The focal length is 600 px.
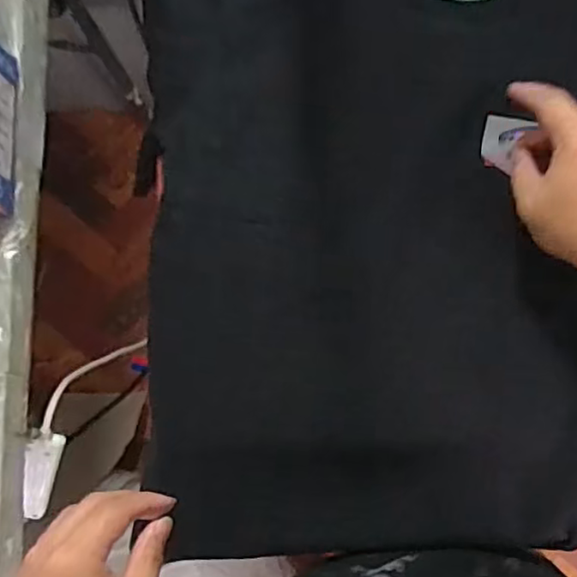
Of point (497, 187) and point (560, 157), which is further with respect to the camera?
point (497, 187)

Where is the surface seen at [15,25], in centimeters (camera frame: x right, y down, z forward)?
(-25.9, -25.1, 74.7)

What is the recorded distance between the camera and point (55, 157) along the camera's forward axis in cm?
153.7

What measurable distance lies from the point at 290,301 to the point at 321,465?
134mm

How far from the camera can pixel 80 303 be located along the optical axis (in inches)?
61.95

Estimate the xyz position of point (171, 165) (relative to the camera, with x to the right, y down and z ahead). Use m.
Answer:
(-0.081, -0.086, 0.515)

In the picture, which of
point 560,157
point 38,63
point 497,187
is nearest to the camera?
point 560,157

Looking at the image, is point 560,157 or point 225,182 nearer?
point 560,157

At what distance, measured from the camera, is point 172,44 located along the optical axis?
1.791 feet

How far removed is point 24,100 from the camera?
28.34 inches

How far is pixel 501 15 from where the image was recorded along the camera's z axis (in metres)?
0.52

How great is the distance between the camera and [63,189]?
5.125 feet

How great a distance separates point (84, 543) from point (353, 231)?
0.979ft

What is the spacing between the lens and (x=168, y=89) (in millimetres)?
536

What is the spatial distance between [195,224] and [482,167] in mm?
230

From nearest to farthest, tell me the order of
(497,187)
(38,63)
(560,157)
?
(560,157)
(497,187)
(38,63)

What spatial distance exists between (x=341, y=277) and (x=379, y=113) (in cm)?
13.6

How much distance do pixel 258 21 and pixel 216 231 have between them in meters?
0.17

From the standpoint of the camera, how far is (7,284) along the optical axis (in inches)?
26.39

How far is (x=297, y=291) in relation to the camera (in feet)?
1.65

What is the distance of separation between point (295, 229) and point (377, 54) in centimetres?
15.7

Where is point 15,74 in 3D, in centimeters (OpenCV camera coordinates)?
(-25.2, -19.6, 71.5)

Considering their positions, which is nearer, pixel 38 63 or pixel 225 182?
pixel 225 182
